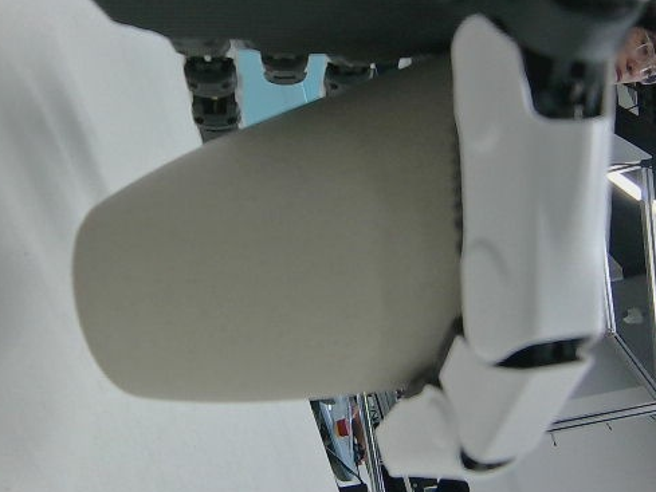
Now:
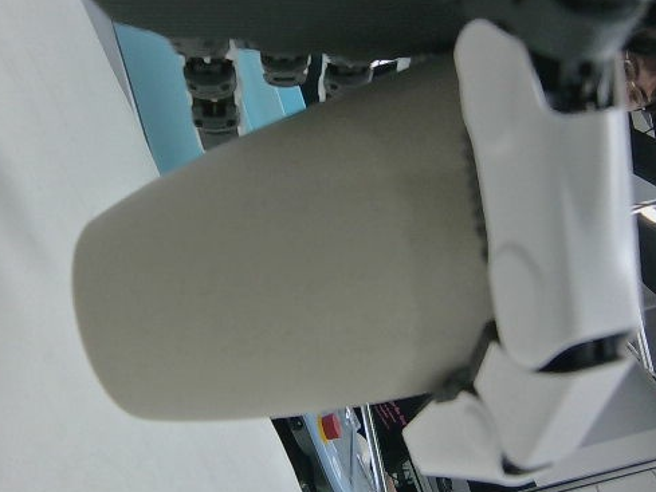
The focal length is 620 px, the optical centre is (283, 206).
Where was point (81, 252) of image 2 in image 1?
moved
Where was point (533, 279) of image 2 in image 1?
moved
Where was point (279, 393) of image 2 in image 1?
moved
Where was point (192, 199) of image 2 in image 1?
moved
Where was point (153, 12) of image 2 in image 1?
on the gripper
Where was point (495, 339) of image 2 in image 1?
on the gripper
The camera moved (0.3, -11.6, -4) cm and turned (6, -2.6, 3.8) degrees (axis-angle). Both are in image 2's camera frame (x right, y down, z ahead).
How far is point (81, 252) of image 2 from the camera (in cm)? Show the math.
Same point in image 1: it moved, so can't triangulate
Estimated depth ≈ 13.6 cm
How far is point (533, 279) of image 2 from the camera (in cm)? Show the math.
Same point in image 1: it moved, so can't triangulate
Estimated depth ≈ 7.8 cm
